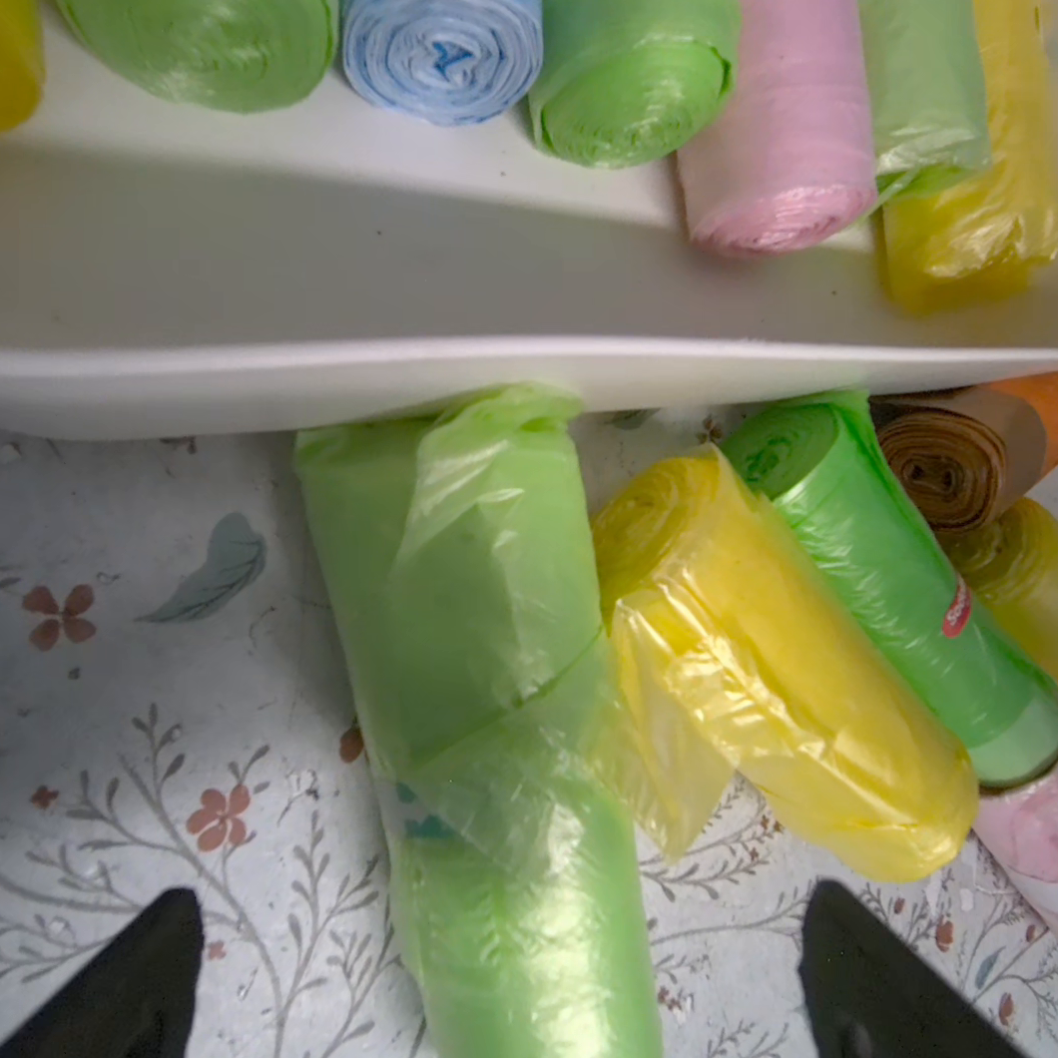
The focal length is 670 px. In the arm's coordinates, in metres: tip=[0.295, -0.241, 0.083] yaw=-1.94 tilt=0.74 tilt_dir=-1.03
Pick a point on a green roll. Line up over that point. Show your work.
Green roll: pixel (474, 614)
Where the gripper would land: (402, 840)
Offset right in the picture ≈ 0.008 m
Offset up in the picture ≈ 0.040 m
Picture right, in the arm's axes = (cos(yaw), sin(yaw)) = (cos(-1.94), sin(-1.94)) = (-0.361, -0.933)
Picture up, in the arm's axes = (-sin(yaw), cos(yaw)) = (0.933, -0.361)
Move = offset right × picture right + offset up × picture up = 0.008 × (-0.361, -0.933) + 0.040 × (0.933, -0.361) = (0.034, -0.022) m
Goal = tip + move = (0.295, -0.241) + (0.034, -0.022) = (0.329, -0.263) m
Length of the move = √(0.034² + (-0.022)²) = 0.040 m
Lined up before the move (within 0.02 m)? 0.040 ≥ 0.02, so no
